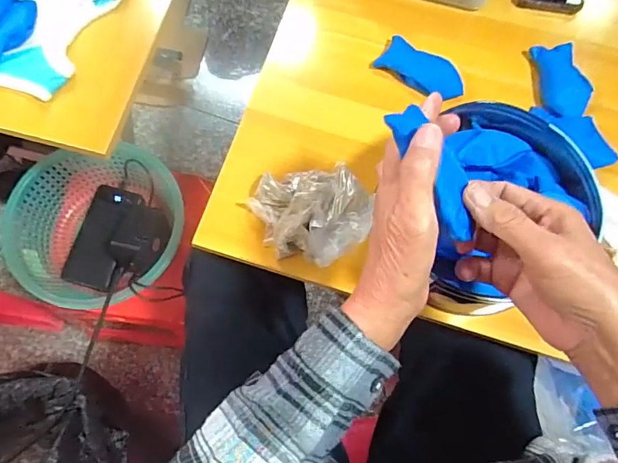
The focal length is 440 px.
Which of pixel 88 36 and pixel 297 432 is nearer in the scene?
pixel 297 432

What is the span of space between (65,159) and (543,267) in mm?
636

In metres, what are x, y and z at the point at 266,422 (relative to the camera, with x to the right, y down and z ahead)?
(-0.028, 0.126, 0.284)

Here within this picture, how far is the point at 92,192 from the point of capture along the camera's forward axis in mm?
681

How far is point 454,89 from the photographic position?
1.663 ft

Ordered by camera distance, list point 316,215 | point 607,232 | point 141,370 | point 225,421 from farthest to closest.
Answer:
point 141,370, point 607,232, point 316,215, point 225,421

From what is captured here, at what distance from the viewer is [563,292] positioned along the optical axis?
26.7 centimetres

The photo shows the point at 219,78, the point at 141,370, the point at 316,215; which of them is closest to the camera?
the point at 316,215

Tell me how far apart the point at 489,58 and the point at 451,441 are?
445 millimetres

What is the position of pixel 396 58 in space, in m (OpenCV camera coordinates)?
(0.100, -0.199, 0.519)

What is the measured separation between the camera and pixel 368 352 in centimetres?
28.6

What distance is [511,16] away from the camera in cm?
57.2

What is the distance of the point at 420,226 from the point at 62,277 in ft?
1.87

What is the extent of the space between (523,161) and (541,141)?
29mm

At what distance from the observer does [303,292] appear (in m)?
0.55

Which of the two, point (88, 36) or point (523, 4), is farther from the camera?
point (523, 4)

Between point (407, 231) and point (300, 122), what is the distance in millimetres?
260

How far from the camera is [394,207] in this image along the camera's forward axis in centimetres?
27.5

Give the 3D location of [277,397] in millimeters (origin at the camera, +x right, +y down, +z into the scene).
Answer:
(-21, 108, 281)

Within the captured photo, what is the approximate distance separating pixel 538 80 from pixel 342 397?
44.4 cm

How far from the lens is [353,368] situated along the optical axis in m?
0.28

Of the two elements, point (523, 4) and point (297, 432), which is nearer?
point (297, 432)

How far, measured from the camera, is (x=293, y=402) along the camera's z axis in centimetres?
28.2
